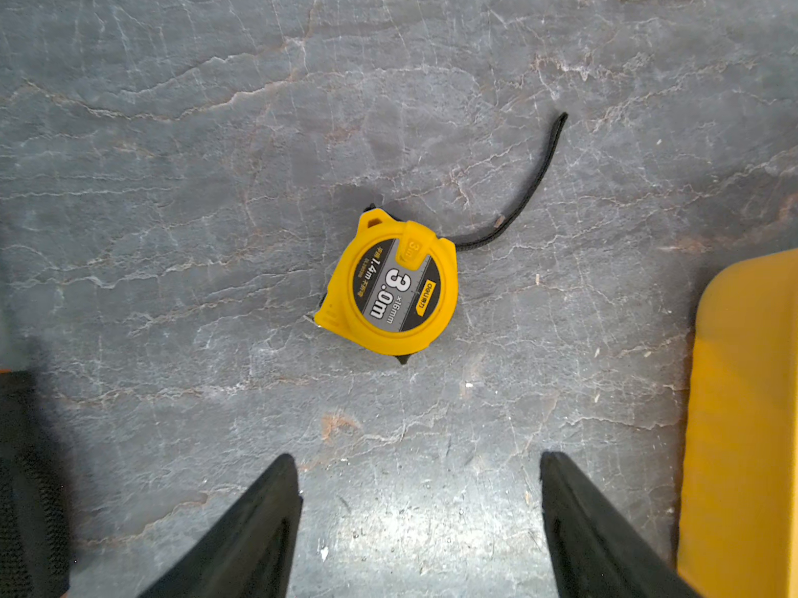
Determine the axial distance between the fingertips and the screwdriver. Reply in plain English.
Roughly 1.0 inches.
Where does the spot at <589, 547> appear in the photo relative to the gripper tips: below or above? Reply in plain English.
The spot at <589, 547> appears below the gripper tips in the photo.
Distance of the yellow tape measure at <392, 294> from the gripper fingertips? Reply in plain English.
Looks like 3.0 inches.
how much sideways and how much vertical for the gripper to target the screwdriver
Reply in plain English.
Translate 6.3 inches left and 1.7 inches down.
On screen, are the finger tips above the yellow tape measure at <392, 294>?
No.
